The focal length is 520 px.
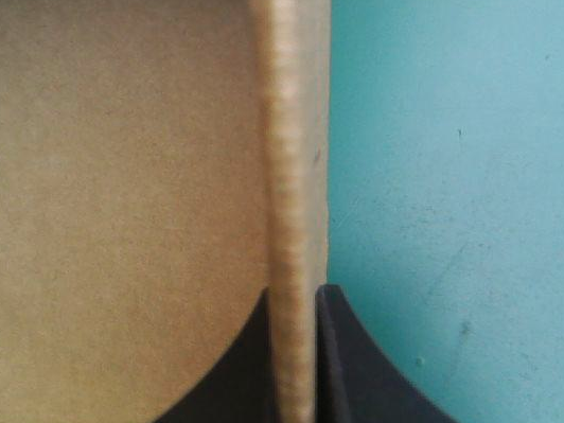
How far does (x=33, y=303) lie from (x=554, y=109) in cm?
36.2

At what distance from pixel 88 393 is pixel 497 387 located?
26.3 cm

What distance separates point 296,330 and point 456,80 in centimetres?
36.5

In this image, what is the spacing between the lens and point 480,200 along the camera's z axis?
1.232 ft

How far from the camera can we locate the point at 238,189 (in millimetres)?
161

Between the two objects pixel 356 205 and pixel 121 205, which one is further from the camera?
pixel 356 205

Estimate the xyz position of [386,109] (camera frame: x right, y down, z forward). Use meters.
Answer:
(0.084, -0.082, 0.415)

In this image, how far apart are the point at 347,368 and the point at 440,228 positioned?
0.310 meters

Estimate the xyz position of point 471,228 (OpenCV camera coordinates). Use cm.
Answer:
(13.5, 1.2, 37.2)

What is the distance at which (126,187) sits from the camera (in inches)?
6.37

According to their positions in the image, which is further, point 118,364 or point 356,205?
point 356,205

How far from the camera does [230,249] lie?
167 mm

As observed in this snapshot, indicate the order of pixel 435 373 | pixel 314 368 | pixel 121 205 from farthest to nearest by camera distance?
1. pixel 435 373
2. pixel 121 205
3. pixel 314 368

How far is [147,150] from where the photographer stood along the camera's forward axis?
157 mm

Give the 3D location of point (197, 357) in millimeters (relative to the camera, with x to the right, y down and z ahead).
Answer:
(-28, 49, 180)

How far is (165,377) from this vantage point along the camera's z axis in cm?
18.2

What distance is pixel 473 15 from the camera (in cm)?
41.7

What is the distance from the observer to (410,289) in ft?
1.220

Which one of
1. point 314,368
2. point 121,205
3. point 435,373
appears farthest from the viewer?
point 435,373

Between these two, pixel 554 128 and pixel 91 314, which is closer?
pixel 91 314

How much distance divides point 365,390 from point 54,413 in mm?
146

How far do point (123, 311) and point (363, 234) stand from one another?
0.247 m

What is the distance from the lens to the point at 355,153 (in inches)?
16.22
